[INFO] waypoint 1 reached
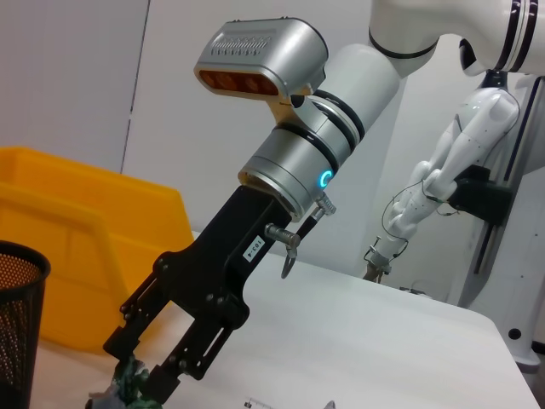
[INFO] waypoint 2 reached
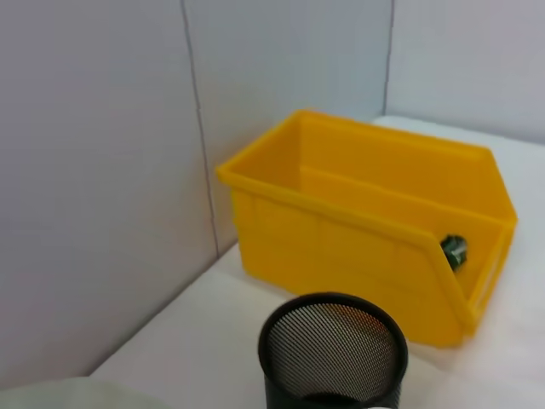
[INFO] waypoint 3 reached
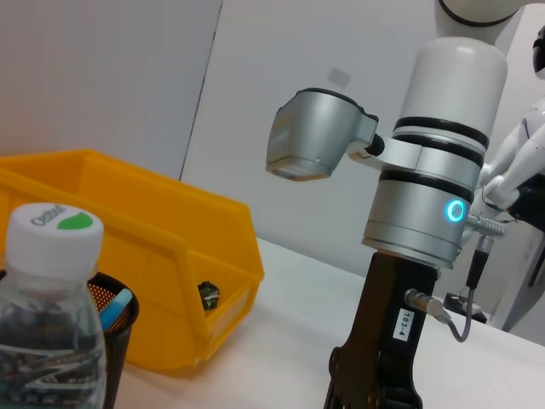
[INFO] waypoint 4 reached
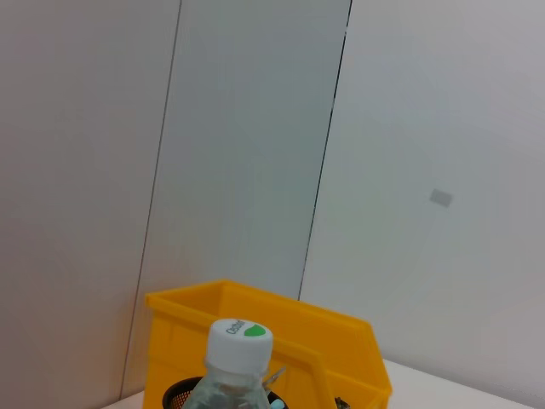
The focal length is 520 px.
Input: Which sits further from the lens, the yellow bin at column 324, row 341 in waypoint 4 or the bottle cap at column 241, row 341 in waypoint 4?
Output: the yellow bin
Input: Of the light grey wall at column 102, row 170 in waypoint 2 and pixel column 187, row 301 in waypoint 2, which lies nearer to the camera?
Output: the light grey wall at column 102, row 170 in waypoint 2
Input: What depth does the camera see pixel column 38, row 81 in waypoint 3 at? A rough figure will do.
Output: 48 centimeters
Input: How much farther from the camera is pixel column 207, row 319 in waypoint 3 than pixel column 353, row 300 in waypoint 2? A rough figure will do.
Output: 7 centimeters
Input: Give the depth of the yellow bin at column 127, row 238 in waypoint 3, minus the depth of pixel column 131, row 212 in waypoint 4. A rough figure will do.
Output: -12 centimeters
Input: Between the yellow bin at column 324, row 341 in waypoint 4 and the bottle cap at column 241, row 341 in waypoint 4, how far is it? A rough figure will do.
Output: 33 centimeters
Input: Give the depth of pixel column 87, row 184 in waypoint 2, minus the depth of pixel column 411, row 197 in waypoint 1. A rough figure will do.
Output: -164 centimeters
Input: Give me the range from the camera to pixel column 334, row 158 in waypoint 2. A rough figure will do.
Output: 52 centimeters
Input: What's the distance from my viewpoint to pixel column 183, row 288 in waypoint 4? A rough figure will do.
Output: 55 centimeters
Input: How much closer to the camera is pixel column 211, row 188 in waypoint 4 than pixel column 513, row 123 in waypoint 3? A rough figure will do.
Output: 174 centimeters
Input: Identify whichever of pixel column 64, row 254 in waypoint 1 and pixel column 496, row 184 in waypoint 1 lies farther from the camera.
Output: pixel column 496, row 184 in waypoint 1
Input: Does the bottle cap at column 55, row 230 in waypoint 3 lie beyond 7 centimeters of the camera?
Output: yes
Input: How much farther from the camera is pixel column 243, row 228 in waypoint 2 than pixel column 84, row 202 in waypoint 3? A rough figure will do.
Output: 8 centimeters
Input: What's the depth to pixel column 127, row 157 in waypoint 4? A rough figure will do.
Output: 49 centimeters
